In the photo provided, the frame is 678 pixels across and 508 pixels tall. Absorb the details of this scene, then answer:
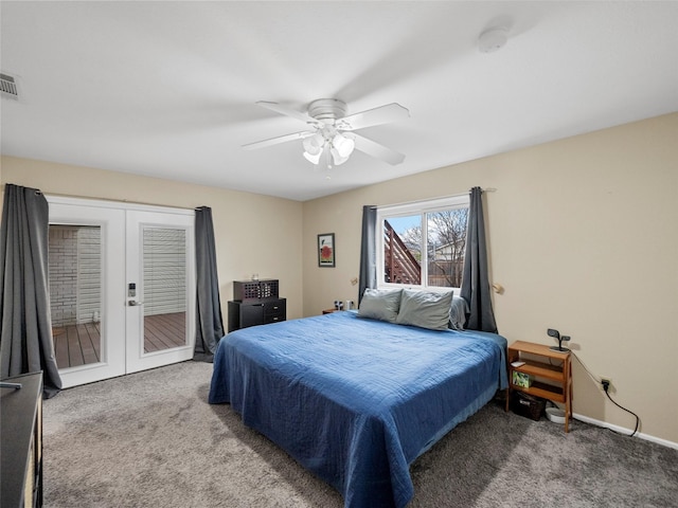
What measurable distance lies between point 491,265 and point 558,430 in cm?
152

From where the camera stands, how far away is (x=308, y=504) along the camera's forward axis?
1704mm

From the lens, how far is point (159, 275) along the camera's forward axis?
396cm

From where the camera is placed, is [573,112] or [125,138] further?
[125,138]

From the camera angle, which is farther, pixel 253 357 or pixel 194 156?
pixel 194 156

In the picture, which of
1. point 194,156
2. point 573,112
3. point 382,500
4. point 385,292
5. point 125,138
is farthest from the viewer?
point 385,292

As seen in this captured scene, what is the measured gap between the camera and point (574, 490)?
70.6 inches

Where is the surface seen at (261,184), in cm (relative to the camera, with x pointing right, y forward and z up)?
(-112, 430, 100)

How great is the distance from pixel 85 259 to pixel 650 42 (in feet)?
16.4

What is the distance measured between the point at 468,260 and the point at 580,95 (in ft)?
5.57

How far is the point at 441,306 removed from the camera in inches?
121

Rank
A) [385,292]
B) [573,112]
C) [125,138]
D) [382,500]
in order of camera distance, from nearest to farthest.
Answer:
1. [382,500]
2. [573,112]
3. [125,138]
4. [385,292]

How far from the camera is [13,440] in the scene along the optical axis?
0.96 metres

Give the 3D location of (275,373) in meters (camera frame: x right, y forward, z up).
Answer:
(-0.46, 2.16, -0.86)

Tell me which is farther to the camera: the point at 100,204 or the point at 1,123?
the point at 100,204

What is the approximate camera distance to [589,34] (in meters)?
1.43

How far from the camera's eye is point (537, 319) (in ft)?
9.30

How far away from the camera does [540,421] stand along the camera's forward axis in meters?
2.55

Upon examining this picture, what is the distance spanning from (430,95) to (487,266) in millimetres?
1924

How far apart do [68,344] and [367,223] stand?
3.86m

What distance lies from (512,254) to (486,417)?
1.55m

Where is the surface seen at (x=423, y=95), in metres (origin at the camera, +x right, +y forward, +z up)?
(0.55, 1.96, 1.04)

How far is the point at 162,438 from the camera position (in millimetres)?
2322
